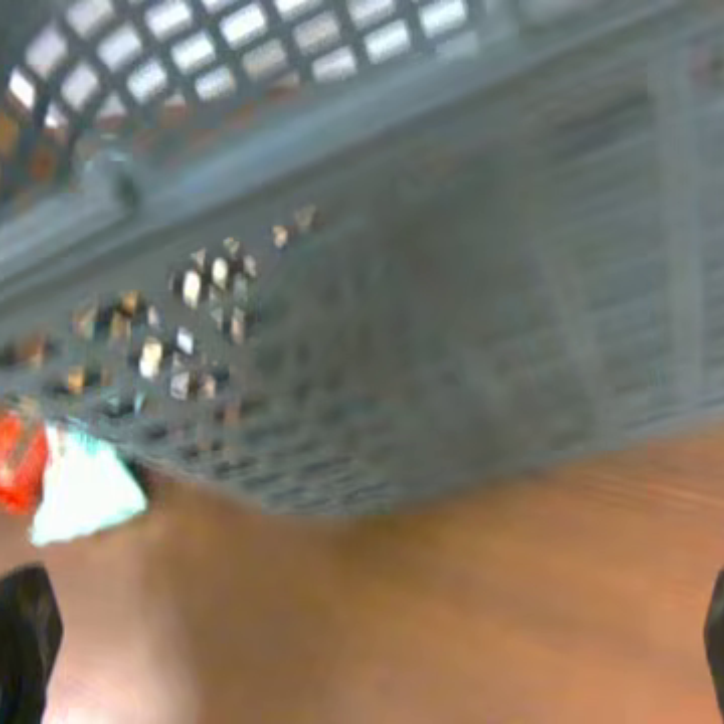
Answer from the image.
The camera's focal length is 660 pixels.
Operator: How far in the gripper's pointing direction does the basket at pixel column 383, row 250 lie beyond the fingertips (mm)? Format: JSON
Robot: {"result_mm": 112}
